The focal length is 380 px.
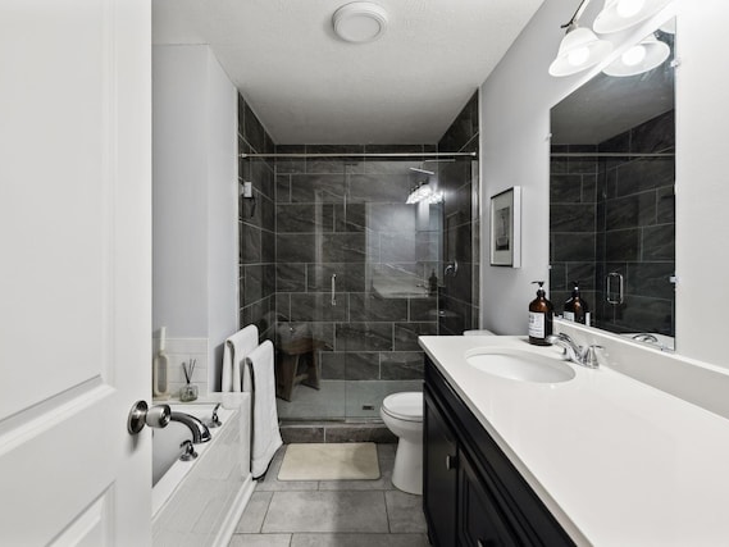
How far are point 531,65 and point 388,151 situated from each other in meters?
1.91

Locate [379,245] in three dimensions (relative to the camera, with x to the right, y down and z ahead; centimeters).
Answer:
(12, -24, 316)

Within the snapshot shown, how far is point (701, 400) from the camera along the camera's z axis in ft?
3.06

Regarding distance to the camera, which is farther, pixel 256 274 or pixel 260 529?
pixel 256 274

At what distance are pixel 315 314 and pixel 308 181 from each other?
1119 mm

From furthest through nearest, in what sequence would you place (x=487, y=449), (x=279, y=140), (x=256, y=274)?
(x=279, y=140) → (x=256, y=274) → (x=487, y=449)

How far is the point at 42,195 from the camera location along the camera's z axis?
531mm

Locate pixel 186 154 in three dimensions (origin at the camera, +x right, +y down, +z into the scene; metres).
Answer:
(-0.96, -0.64, 2.00)

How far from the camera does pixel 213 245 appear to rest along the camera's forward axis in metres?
2.08

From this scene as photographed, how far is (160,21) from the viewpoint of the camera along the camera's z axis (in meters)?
1.75

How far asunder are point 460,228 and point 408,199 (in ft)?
1.81

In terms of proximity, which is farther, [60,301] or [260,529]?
[260,529]

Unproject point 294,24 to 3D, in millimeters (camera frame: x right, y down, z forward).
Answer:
(-332, -1164, 1755)

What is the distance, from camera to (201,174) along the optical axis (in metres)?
2.01

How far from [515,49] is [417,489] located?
236cm

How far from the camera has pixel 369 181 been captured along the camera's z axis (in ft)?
10.1

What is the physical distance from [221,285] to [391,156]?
170 cm

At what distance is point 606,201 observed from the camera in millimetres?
1313

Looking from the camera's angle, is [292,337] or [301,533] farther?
[292,337]

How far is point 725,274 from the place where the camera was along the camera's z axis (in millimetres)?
903

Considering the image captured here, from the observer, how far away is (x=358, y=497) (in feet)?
6.66

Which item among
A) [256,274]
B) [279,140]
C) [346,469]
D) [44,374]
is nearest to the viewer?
[44,374]

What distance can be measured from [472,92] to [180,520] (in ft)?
8.86
